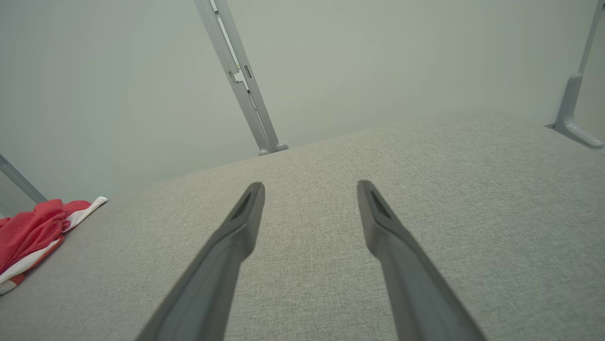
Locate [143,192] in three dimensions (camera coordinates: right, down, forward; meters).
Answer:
(-0.334, 0.046, 0.485)

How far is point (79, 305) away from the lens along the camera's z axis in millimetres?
263

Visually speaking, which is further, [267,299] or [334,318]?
[267,299]

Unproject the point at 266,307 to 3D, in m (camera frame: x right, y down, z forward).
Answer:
(-0.031, 0.121, 0.204)

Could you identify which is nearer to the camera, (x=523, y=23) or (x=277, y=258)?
(x=277, y=258)

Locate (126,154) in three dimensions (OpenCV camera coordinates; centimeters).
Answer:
(-63.4, -5.7, 82.8)

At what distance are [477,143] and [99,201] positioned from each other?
2.368ft

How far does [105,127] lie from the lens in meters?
0.77

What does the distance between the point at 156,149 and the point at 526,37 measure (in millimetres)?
1197

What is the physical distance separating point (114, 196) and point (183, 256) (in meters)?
0.38

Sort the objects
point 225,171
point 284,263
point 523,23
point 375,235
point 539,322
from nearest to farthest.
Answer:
1. point 375,235
2. point 539,322
3. point 284,263
4. point 225,171
5. point 523,23

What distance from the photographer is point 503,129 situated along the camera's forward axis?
0.34 metres

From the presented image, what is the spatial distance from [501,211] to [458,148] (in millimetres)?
122

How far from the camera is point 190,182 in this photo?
1.500ft

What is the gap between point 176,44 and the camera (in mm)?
637

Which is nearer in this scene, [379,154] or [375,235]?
[375,235]

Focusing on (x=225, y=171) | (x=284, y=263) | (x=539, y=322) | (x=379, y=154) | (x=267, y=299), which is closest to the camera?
(x=539, y=322)

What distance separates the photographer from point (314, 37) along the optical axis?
63.2cm

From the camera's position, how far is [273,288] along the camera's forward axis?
0.22 metres

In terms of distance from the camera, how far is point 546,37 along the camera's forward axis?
60.7 centimetres

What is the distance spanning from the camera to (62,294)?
11.27 inches

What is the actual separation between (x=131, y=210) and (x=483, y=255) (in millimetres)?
522

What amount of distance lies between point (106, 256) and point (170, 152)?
0.57m
